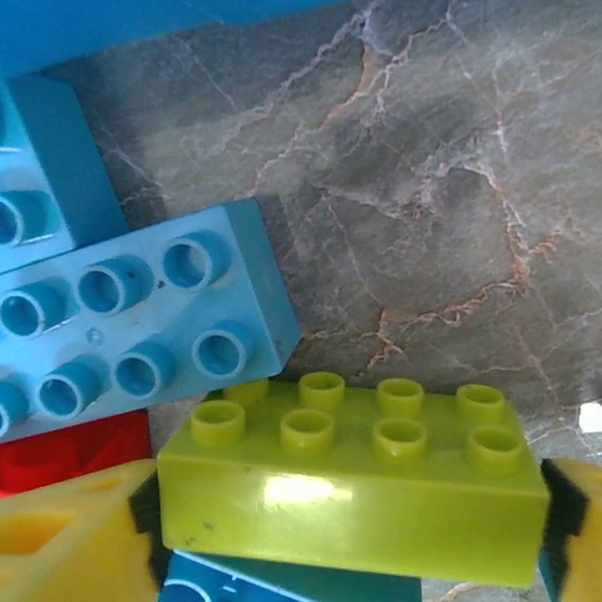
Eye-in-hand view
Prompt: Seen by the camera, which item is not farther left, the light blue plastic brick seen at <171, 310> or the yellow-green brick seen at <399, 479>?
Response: the yellow-green brick

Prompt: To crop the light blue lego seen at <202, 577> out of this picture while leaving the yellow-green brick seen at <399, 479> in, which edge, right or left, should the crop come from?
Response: left

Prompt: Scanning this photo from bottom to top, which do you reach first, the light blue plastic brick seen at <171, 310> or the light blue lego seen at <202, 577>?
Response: the light blue lego

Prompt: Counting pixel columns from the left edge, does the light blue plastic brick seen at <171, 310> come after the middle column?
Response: no

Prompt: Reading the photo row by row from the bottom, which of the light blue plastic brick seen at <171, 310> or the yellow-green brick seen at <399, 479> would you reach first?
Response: the yellow-green brick

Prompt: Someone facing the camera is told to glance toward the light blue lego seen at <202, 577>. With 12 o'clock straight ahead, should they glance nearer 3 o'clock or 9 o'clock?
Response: 3 o'clock

